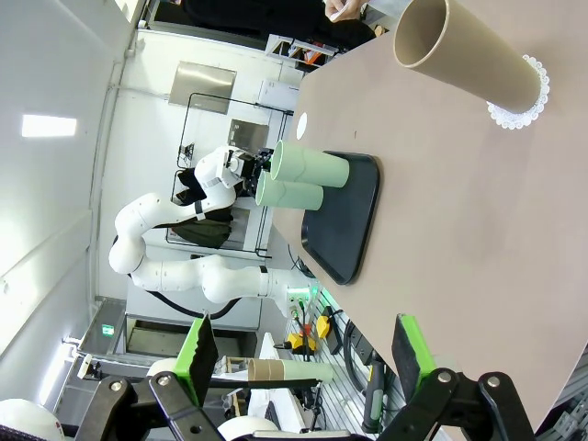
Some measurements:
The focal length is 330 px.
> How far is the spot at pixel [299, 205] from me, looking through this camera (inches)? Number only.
32.7
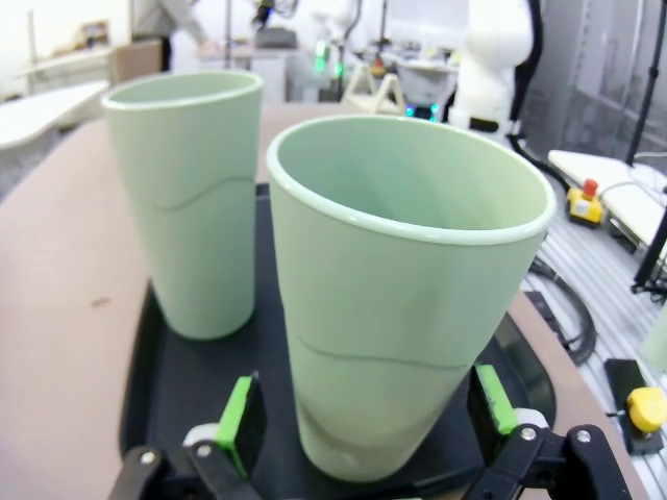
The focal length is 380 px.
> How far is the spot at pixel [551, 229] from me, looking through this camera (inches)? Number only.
27.4
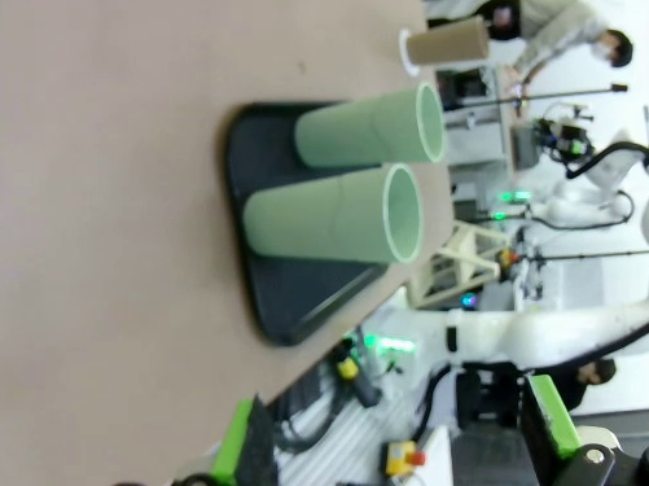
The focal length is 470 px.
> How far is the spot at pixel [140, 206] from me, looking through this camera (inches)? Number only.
14.1
